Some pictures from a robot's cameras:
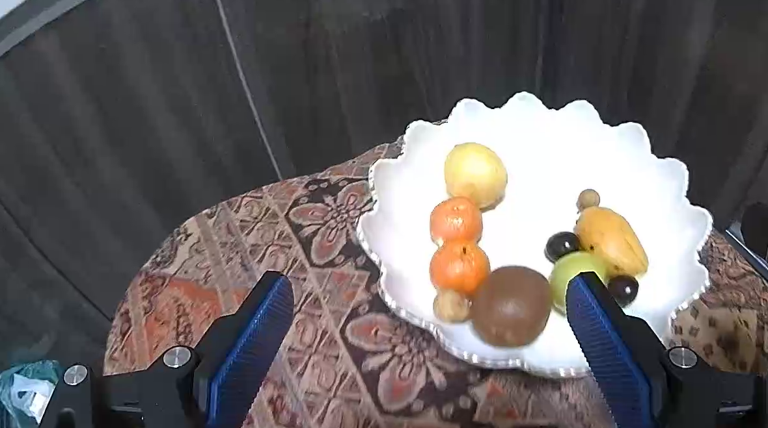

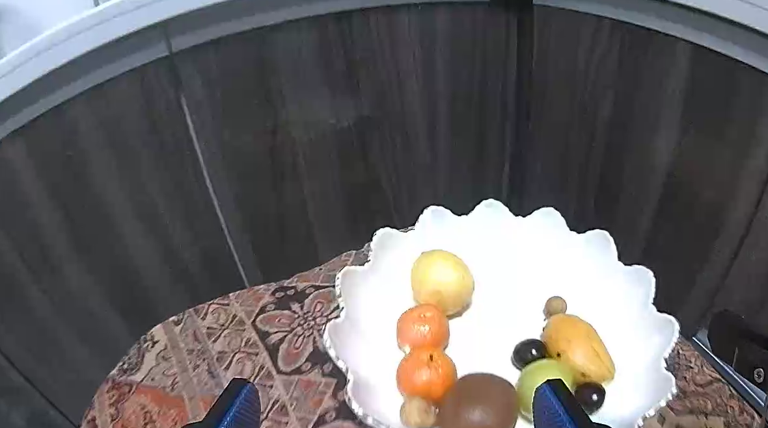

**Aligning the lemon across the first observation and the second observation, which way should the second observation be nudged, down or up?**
Up.

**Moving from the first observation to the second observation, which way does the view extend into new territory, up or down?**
Up.

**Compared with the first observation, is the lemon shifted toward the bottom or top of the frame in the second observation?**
Bottom.

